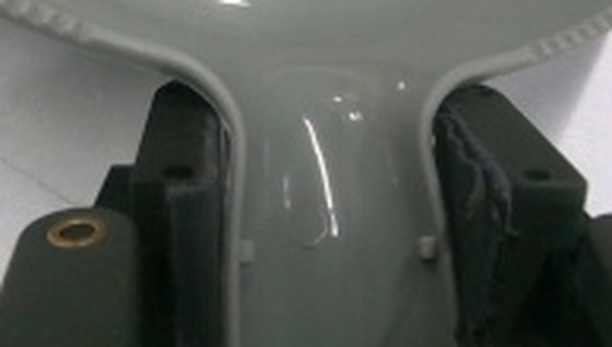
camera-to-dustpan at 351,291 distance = 0.092 m
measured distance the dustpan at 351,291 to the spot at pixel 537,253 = 0.024 m
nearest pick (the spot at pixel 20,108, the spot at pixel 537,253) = The spot at pixel 537,253
